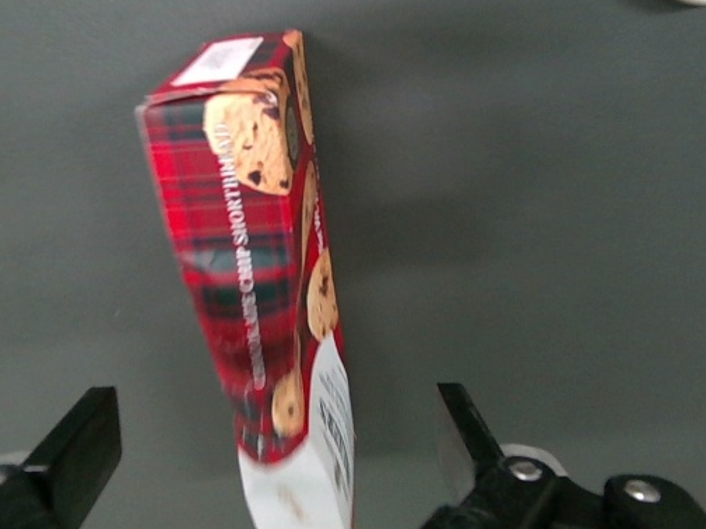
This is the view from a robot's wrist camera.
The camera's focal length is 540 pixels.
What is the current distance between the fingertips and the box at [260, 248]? 43 millimeters.
